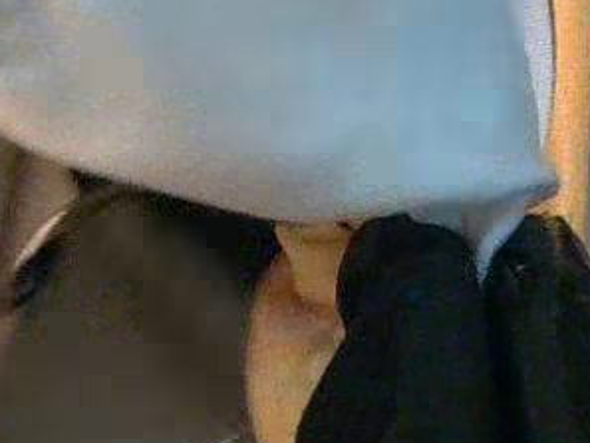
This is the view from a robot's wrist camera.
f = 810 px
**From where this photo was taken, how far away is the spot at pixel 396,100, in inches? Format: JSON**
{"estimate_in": 2.8}

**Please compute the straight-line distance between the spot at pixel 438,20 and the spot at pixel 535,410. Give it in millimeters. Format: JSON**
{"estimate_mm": 34}

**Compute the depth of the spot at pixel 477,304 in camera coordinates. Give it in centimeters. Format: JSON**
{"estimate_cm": 7.1}

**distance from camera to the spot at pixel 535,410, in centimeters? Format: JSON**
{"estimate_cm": 6.2}

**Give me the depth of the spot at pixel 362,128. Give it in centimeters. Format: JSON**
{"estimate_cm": 7.3}

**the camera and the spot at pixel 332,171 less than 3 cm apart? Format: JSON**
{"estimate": false}

